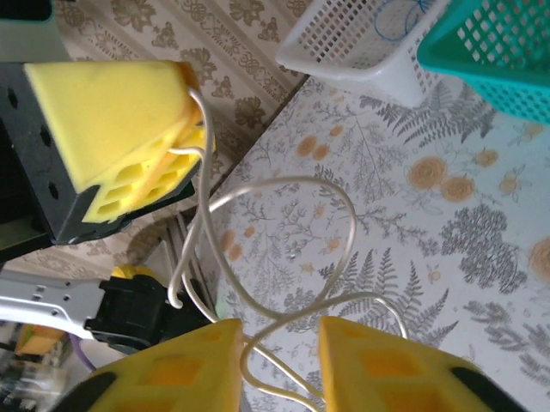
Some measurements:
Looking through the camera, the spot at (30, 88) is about 8.4 centimeters away.
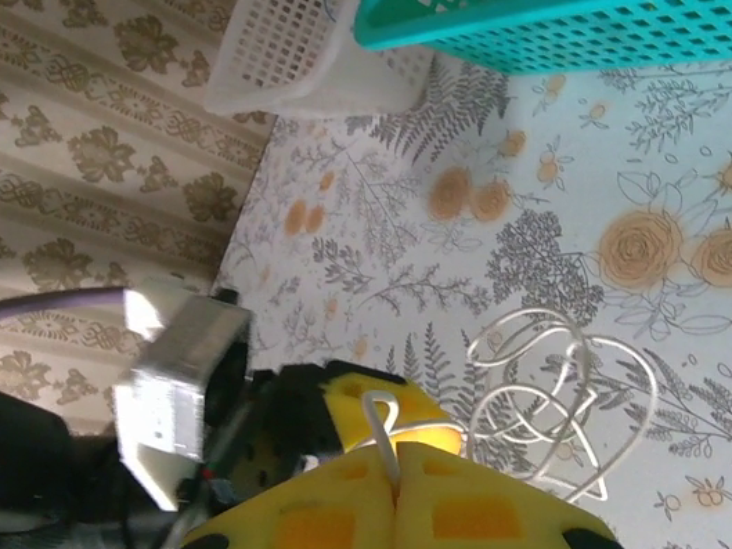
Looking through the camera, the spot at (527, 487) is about 7.3 centimeters away.
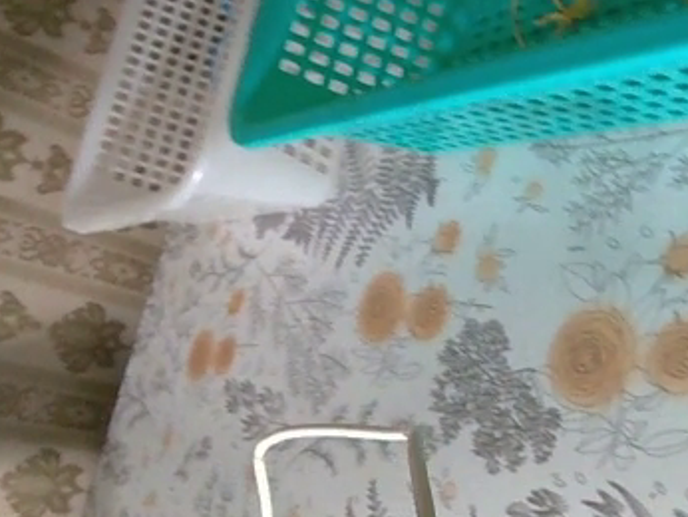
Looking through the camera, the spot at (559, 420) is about 30.2 centimeters away.
